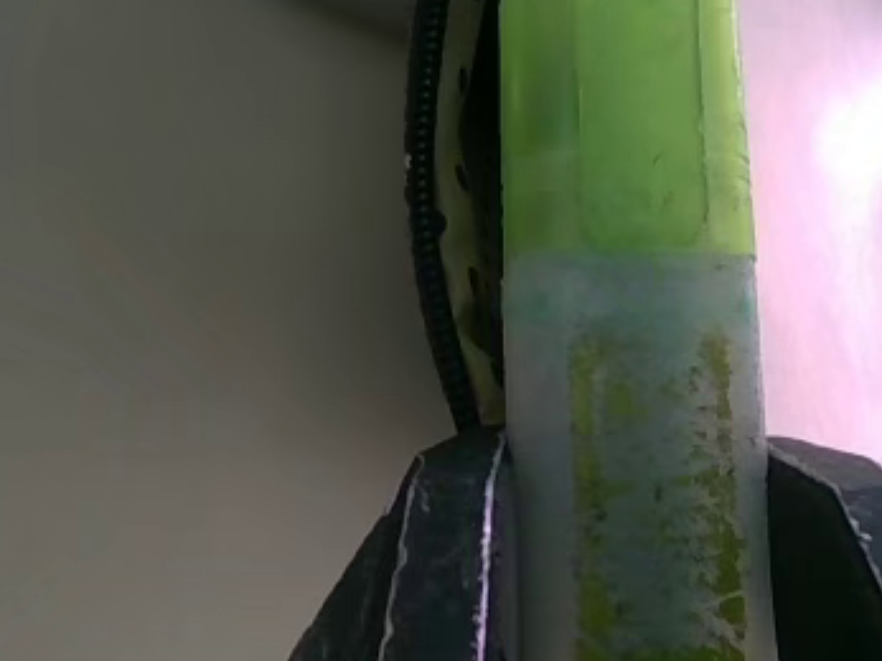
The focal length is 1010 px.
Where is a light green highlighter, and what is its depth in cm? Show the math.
Position in the image: (629, 151)
Endpoints: (512, 461), (763, 450)
Span in the image = √((763 - 512)² + (461 - 450)²) = 251 px
Real span ≈ 2.2 cm
Depth = focal length × real span / span in the image = 1010 × 2.2 / 251 = 8.9 cm
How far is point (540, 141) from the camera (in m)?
0.09
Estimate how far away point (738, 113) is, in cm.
9.6
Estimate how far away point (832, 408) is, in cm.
26.6
